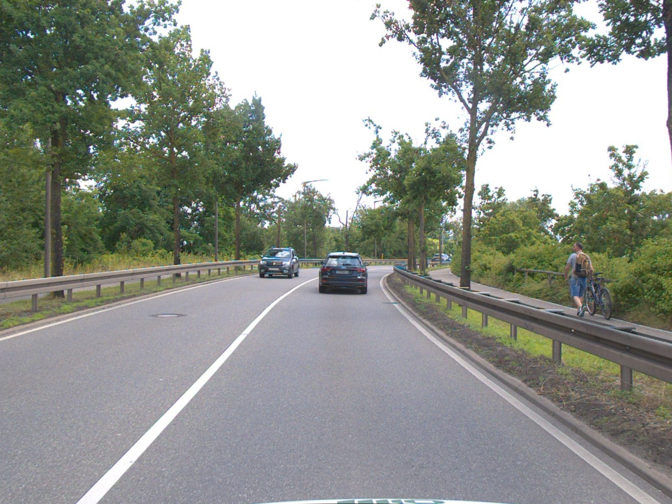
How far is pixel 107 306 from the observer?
17.1 m

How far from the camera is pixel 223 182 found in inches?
1598

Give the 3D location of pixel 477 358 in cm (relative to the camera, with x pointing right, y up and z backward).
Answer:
(203, -145, -966)

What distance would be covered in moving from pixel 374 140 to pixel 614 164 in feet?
69.3

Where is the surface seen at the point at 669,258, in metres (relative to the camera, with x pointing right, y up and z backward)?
(6.85, -0.14, -13.76)

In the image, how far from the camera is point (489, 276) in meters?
29.7

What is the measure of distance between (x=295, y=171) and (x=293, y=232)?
118 feet

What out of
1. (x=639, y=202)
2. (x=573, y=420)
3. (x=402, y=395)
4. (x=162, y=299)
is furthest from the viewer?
(x=639, y=202)

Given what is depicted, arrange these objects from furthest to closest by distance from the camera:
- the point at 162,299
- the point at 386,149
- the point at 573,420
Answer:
the point at 386,149, the point at 162,299, the point at 573,420

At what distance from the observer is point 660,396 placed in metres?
6.73

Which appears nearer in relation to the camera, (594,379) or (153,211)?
(594,379)

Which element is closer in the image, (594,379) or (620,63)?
(620,63)

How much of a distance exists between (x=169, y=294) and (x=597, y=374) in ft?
54.4

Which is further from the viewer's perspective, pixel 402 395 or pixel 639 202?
pixel 639 202

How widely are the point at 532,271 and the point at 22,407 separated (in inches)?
782

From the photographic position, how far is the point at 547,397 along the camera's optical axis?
6.96 metres

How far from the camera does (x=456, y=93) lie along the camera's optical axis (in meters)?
17.8

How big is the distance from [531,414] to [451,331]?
606 centimetres

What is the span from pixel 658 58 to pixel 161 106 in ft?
78.8

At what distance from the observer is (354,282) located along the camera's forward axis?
76.9 ft

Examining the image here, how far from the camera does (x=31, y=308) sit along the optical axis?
16228mm

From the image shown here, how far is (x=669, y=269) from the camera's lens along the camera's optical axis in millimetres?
13659

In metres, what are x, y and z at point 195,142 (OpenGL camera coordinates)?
(-6.09, 4.53, -29.48)
